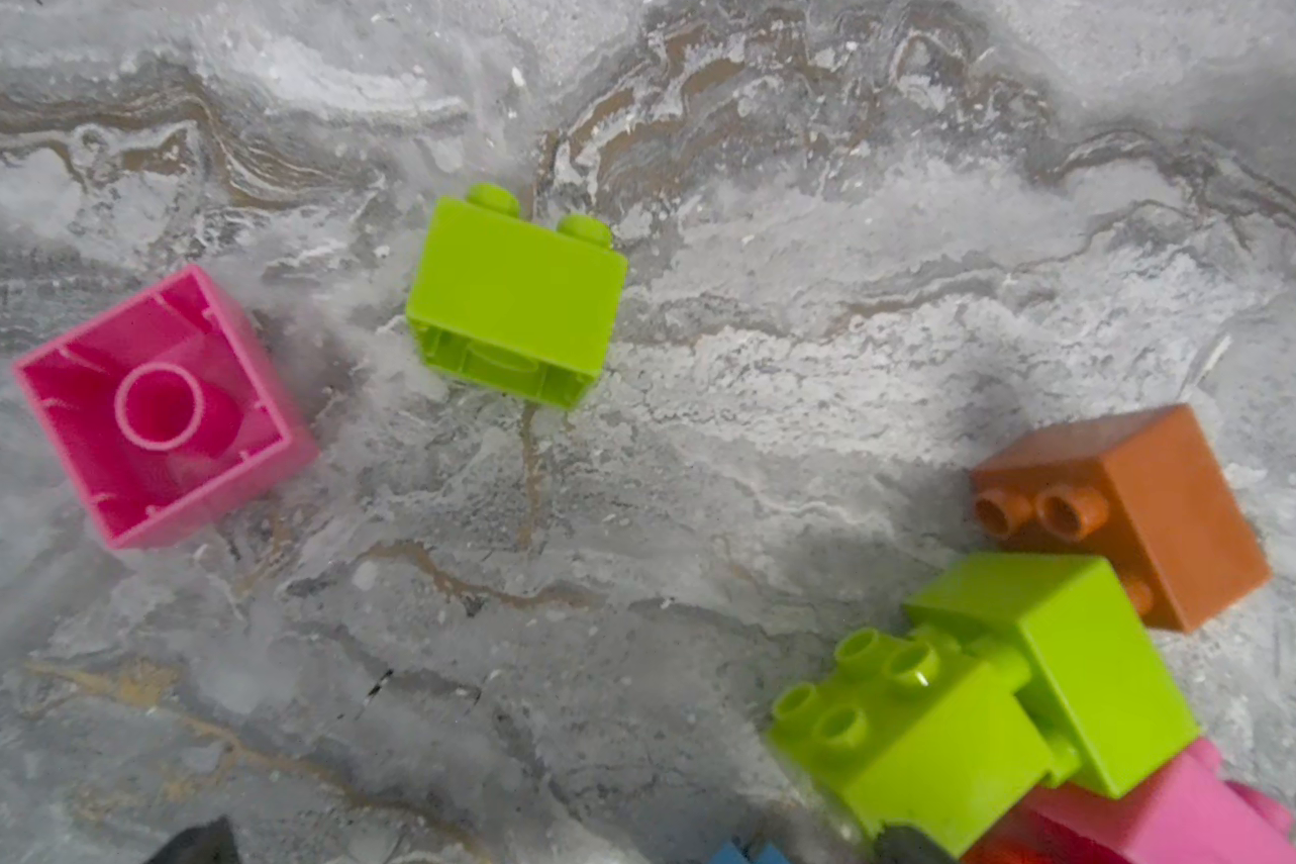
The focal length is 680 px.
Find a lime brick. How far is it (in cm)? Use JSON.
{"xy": [517, 288], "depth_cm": 10.6}
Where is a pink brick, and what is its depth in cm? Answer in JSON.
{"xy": [160, 402], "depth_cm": 11.2}
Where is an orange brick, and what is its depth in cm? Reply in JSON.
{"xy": [1109, 486], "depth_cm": 11.3}
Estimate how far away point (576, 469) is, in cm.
13.7
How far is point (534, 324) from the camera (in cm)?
10.6
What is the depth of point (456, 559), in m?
0.133
